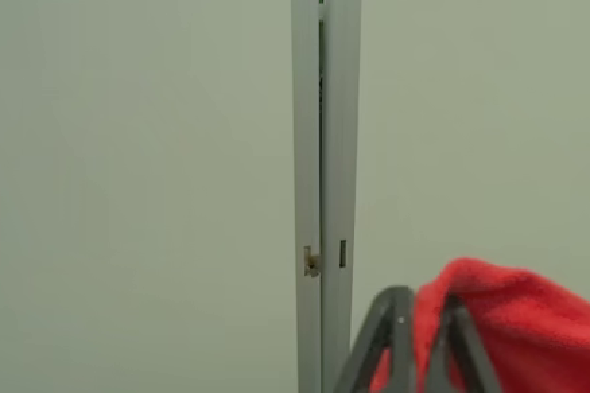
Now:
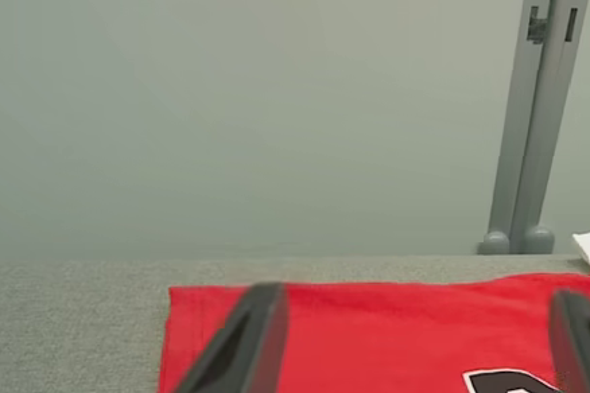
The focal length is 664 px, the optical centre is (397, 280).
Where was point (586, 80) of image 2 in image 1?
[365, 296]
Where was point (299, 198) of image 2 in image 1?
out of view
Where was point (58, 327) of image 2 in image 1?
out of view
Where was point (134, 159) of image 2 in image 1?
out of view
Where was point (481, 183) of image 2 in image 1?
out of view
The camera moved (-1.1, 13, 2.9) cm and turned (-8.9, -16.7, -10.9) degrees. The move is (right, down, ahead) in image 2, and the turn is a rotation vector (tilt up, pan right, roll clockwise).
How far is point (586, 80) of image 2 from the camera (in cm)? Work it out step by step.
In image 1: (365, 296)
Lens distortion: small
Without the rotation = (365, 296) rotated by (8.9, 16.7, 10.9) degrees = (569, 204)
Shift in y = 204 - 80 = 124 px
Pixels from centre = 204 - 280 = -76 px
Depth = (focal length × move down - pixels from centre × move ahead) / shift = (664 × 13 - (-76) × 2.9) / 124 = (8632 - (-220.4)) / 124 = 8852.4 / 124 = 71.4 cm
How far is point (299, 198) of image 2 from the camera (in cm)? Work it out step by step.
In image 1: out of view, so can't triangulate
Estimated depth ≈ 67.9 cm
